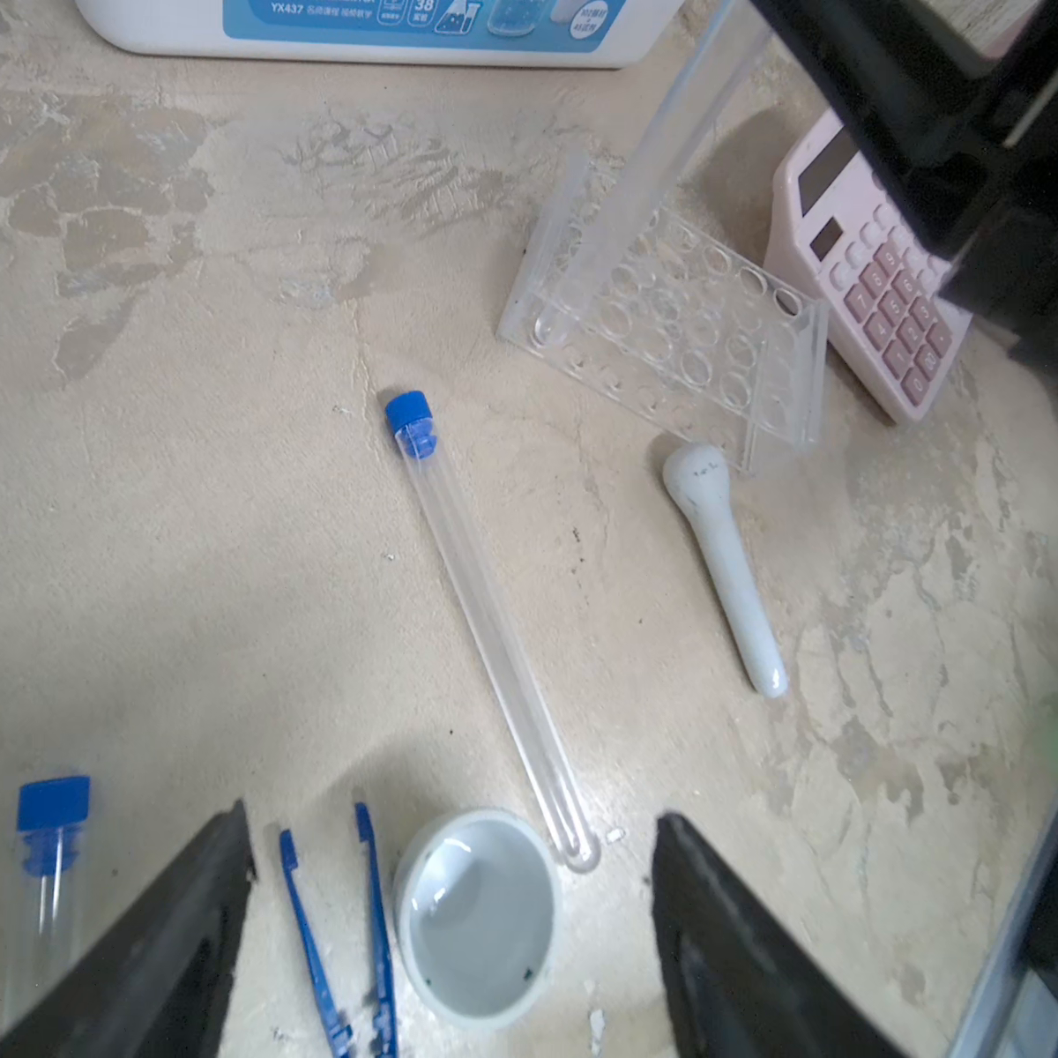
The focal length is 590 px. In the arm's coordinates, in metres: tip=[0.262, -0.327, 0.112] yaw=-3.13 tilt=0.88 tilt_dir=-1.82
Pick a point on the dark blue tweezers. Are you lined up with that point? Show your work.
Dark blue tweezers: at (378, 932)
Going straight down, the gripper lands at: (349, 808)
Gap right in the picture ~ 0.010 m
Gap up in the picture ~ -0.030 m
Picture right, in the arm's axes = (cos(yaw), sin(yaw)) = (cos(-3.13), sin(-3.13)) = (-1.000, -0.012)
Picture up, in the arm's axes = (-sin(yaw), cos(yaw)) = (0.012, -1.000)
Move = gap right * picture right + gap up * picture up = 0.010 * (-1.000, -0.012) + (-0.030) * (0.012, -1.000) = (-0.010, 0.030) m
Goal = tip + move = (0.262, -0.327) + (-0.010, 0.030) = (0.252, -0.297) m
Distance to move = sqrt((-0.010)**2 + 0.030**2) = 0.032 m
Lined up (within 0.02 m)? 0.032 >= 0.02, so no
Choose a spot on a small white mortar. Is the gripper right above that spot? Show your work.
Small white mortar: at (475, 915)
Going straight down, the gripper lands at: (349, 808)
Gap right in the picture ~ 0.039 m
Gap up in the picture ~ -0.028 m
Picture right, in the arm's axes = (cos(yaw), sin(yaw)) = (cos(-3.13), sin(-3.13)) = (-1.000, -0.012)
Picture up, in the arm's axes = (-sin(yaw), cos(yaw)) = (0.012, -1.000)
Move = gap right * picture right + gap up * picture up = 0.039 * (-1.000, -0.012) + (-0.028) * (0.012, -1.000) = (-0.039, 0.028) m
Goal = tip + move = (0.262, -0.327) + (-0.039, 0.028) = (0.223, -0.299) m
Distance to move = sqrt((-0.039)**2 + 0.028**2) = 0.048 m
Lined up (within 0.02 m)? 0.048 >= 0.02, so no
